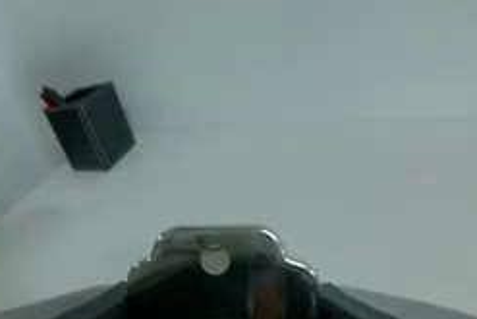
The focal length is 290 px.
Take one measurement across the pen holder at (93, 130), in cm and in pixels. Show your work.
True size ≈ 11.5 cm
Edge pixels: (62, 144), (124, 113)
Size in pixels = √((124 − 62)² + (144 − 113)²) = 69 px
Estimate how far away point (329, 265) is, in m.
0.238
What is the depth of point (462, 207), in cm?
24.0
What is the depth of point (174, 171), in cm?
42.0
